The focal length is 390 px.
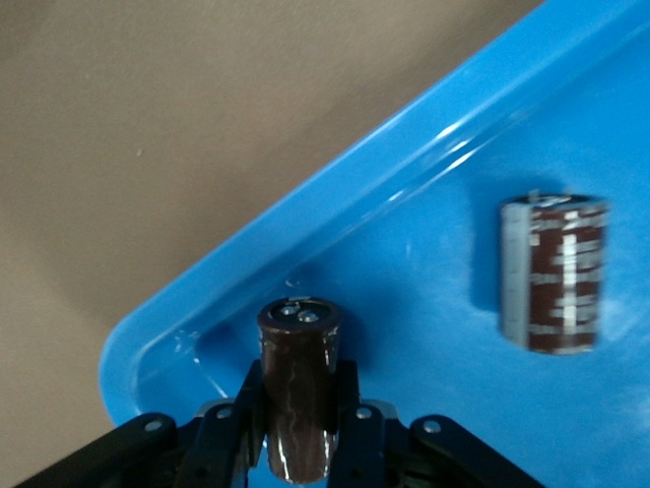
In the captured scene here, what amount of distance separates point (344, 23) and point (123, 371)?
0.472 feet

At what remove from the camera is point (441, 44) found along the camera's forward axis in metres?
0.129

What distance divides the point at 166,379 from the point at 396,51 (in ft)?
0.486

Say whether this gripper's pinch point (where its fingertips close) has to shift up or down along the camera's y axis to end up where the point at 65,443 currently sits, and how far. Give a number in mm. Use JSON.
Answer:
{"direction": "down", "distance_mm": 34}

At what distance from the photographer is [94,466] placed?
3.74 inches

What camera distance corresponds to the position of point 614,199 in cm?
13.3

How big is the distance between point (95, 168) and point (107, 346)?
0.069 metres

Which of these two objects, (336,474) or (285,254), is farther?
(285,254)

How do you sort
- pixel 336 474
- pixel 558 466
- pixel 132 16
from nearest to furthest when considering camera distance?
pixel 336 474 < pixel 132 16 < pixel 558 466

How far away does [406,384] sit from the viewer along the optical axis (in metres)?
0.160

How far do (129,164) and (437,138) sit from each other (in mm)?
116

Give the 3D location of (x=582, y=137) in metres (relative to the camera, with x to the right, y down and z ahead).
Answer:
(0.084, -0.036, 0.128)

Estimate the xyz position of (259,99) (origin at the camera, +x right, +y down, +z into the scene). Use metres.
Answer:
(-0.025, -0.053, 0.141)

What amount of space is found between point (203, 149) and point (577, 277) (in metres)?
0.133

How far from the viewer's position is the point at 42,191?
0.523ft

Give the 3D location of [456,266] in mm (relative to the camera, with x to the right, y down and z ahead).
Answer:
(47, 7, 145)

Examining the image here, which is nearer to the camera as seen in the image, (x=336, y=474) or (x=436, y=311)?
(x=336, y=474)

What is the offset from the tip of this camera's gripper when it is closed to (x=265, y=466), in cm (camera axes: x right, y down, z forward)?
(-1.6, 3.0, 0.2)

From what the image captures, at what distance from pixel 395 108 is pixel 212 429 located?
117 millimetres

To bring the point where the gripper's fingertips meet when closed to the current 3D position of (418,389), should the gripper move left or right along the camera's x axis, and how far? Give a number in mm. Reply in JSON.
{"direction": "right", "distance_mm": 47}

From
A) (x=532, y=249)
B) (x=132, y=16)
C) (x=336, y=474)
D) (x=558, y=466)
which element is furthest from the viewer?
(x=558, y=466)

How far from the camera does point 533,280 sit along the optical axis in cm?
11.9

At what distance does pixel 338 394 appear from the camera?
13.4 cm

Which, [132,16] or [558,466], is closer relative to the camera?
[132,16]

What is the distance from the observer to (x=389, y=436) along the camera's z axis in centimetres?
11.3

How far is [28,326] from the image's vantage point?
6.96 inches

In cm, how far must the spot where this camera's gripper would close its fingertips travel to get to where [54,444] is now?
13.2
